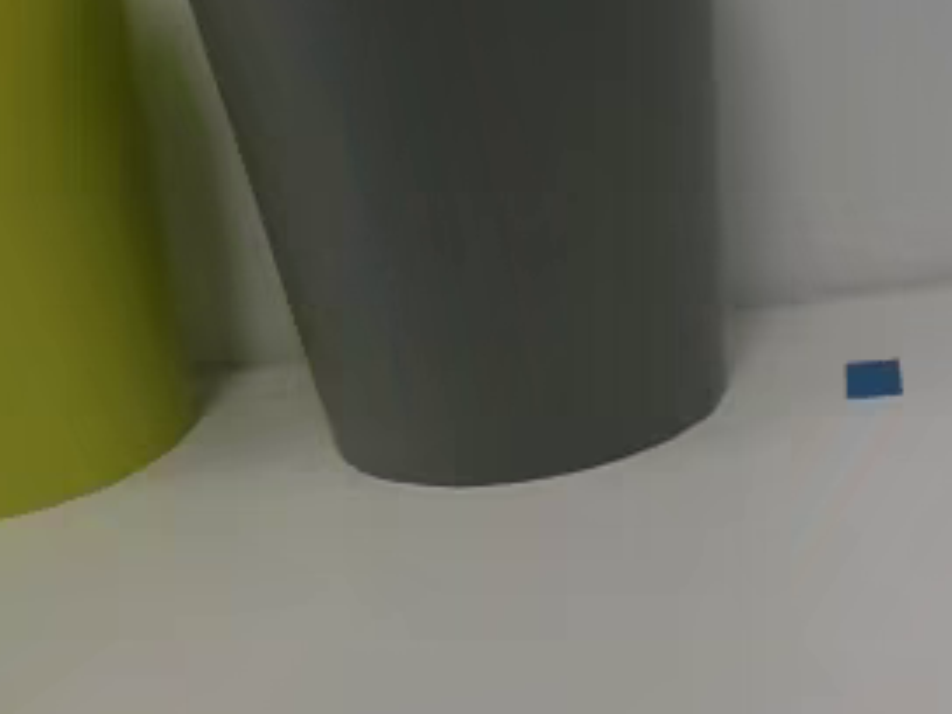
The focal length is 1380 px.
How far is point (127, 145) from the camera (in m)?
0.568
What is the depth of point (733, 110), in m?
0.584
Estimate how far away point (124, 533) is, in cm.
52.6
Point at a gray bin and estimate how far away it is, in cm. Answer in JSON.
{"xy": [470, 103], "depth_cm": 43.5}
